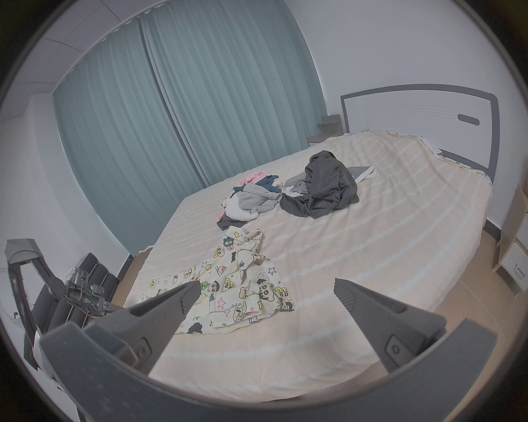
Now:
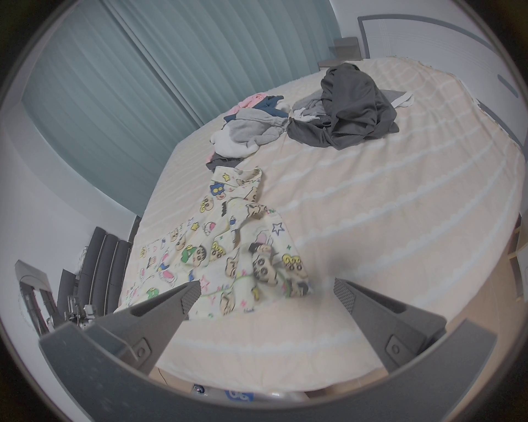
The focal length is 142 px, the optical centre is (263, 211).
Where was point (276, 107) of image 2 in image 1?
[273, 184]
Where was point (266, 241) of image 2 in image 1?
[264, 278]
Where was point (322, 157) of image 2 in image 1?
[303, 224]
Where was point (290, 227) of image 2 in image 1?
[280, 270]
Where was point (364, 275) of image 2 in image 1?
[328, 296]
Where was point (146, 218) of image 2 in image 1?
[153, 258]
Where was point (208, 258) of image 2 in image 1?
[221, 289]
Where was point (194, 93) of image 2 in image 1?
[205, 156]
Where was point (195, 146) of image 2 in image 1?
[204, 204]
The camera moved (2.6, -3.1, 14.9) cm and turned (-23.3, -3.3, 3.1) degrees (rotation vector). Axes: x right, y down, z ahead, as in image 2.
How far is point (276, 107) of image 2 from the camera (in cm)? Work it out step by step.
Same point in image 1: (273, 184)
Lens distortion: too large to triangulate
Depth ≈ 45.5 cm
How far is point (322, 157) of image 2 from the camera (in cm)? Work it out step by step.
Same point in image 1: (303, 224)
Lens distortion: too large to triangulate
Depth ≈ 31.7 cm
